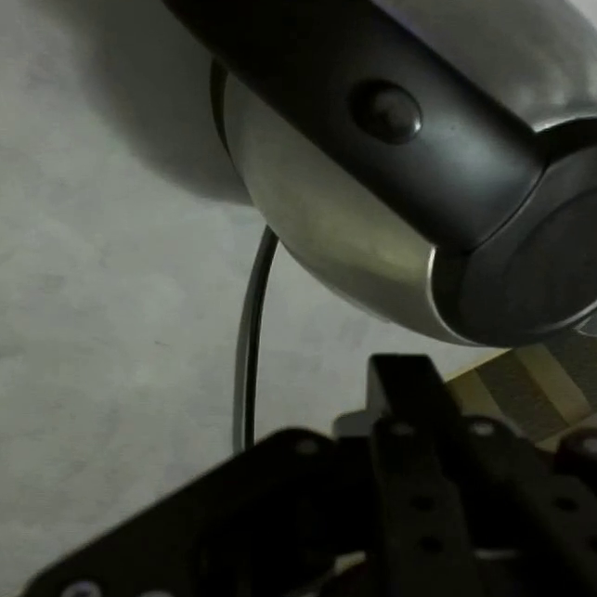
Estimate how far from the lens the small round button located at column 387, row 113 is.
17.6 centimetres

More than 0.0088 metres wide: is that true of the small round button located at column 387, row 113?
Yep

